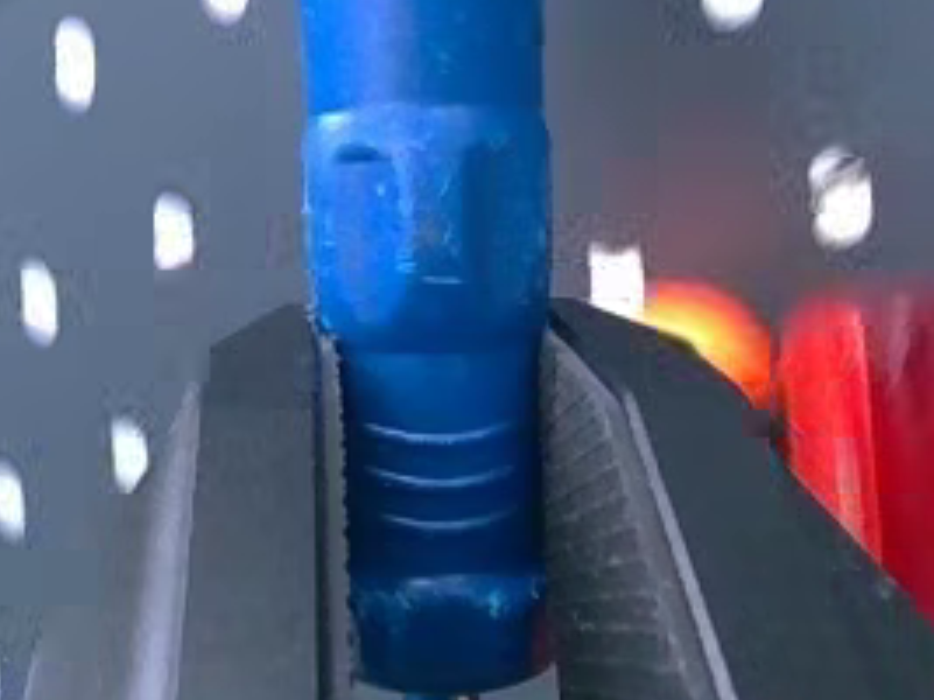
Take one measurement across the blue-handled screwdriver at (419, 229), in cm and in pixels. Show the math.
Actual span ≈ 1.6 cm
Endpoints: (309, 229), (547, 229)
Apparent span = 547 - 309 = 238 px
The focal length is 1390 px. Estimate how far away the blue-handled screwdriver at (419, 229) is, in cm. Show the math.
Distance = focal length × actual span / apparent span = 1390 × 1.6 / 238 = 9.3 cm
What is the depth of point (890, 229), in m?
0.139
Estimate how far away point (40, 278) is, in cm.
18.2
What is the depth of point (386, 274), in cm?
9.1
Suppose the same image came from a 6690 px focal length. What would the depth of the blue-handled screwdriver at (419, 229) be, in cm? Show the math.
Distance = focal length × actual span / apparent span = 6690 × 1.6 / 238 = 45.0 cm
